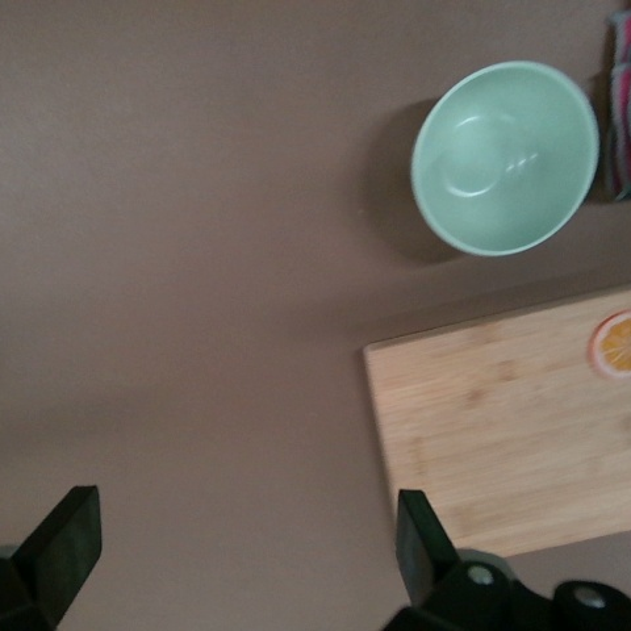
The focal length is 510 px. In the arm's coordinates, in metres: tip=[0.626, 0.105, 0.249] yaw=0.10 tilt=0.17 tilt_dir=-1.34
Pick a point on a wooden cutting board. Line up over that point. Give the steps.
Wooden cutting board: pixel (530, 450)
Going straight down, the gripper lands at: (262, 304)
Gap right in the image ≈ 0.230 m
Gap up in the image ≈ -0.135 m
Image right, in the arm's axes = (cos(yaw), sin(yaw)) = (cos(0.10), sin(0.10)) = (0.995, 0.100)
Image up, in the arm's axes = (-sin(yaw), cos(yaw)) = (-0.100, 0.995)
Move = gap right · image right + gap up · image up = 0.230 · (0.995, 0.100) + (-0.135) · (-0.100, 0.995) = (0.242, -0.111) m
Target = tip + move = (0.626, 0.105) + (0.242, -0.111) = (0.868, -0.006) m
Length of the move = √(0.242² + (-0.111)²) = 0.266 m
Already lined up (within 0.02 m)? 0.266 ≥ 0.02, so no
